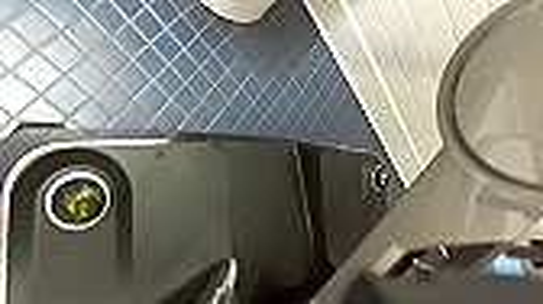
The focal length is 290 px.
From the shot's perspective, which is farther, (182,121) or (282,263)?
(182,121)

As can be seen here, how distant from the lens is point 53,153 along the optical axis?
27.2cm

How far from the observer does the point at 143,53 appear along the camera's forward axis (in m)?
0.569

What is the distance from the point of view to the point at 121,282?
29.4cm

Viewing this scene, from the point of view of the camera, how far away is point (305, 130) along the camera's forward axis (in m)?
0.883

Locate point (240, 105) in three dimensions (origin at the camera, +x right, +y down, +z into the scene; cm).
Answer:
(-6.7, -13.7, 72.3)

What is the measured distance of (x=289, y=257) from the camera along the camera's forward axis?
47.9 cm

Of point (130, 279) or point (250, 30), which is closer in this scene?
point (130, 279)

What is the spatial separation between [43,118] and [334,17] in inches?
32.25

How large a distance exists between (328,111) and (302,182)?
0.470 m

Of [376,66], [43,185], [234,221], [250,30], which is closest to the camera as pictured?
[43,185]

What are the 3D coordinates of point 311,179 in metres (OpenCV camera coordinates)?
(0.083, 0.036, 0.540)

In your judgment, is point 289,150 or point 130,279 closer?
point 130,279

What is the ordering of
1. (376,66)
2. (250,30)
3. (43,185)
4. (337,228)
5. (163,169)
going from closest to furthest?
(43,185) → (163,169) → (337,228) → (250,30) → (376,66)

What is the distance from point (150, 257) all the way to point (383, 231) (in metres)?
0.241

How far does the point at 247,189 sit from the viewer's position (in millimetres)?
465

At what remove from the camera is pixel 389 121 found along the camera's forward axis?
1031 millimetres

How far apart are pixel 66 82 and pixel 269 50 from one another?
48.4 centimetres

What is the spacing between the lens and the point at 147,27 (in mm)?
572

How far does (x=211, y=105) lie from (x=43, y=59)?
0.313 metres

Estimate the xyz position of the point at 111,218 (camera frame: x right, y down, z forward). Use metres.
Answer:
(-0.159, 0.060, 0.295)

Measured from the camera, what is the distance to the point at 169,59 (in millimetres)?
603

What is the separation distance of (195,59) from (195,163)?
0.361 m
